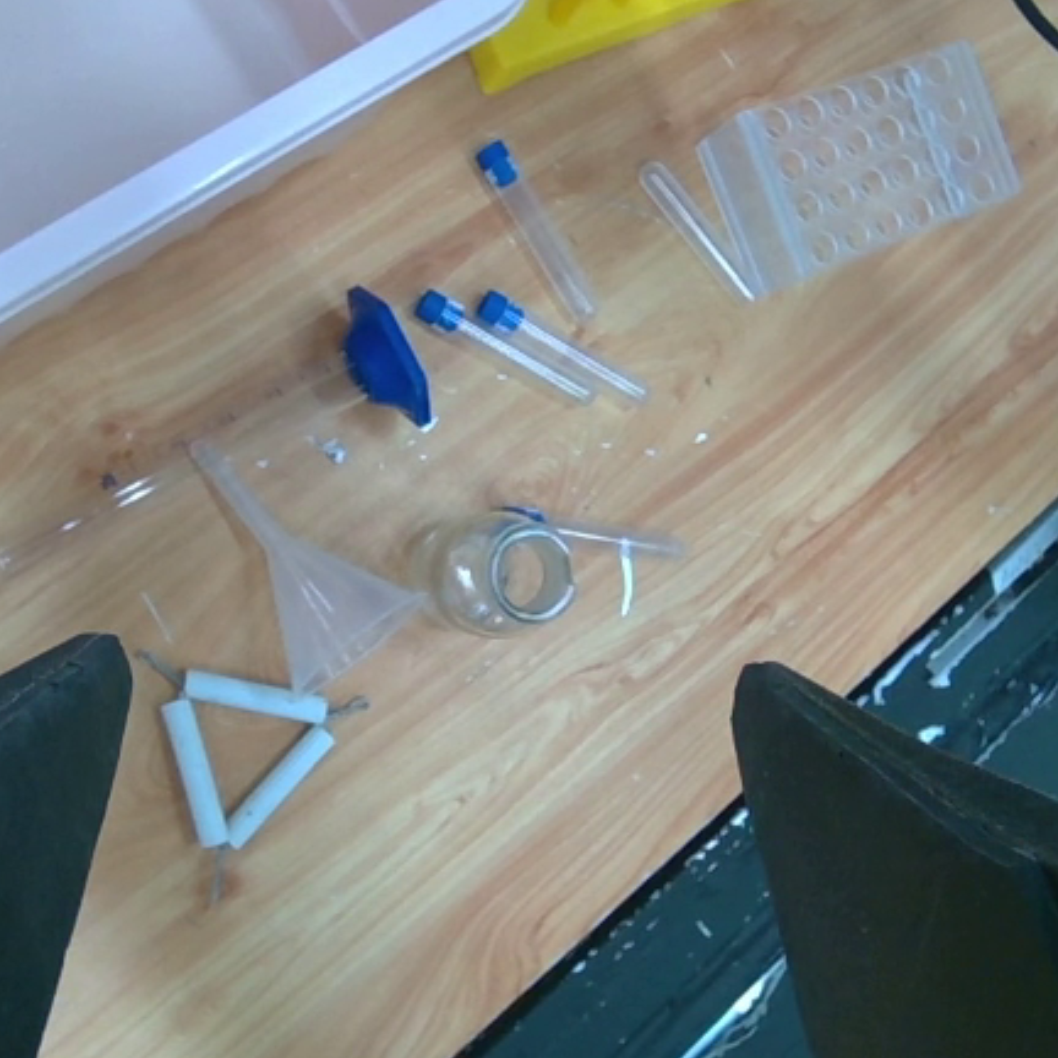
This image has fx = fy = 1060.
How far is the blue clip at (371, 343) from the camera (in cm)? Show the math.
Physical size ~ 5.3 cm
Endpoints: (347, 299), (415, 424)
Size in pixels = sqrt((415 - 347)**2 + (424 - 299)**2) = 142 px
Distance = focal length * physical size / size in pixels = 1060 * 5.3 / 142 = 39.6 cm
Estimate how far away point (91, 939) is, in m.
0.385
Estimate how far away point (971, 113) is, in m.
0.492
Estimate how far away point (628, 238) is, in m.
0.465
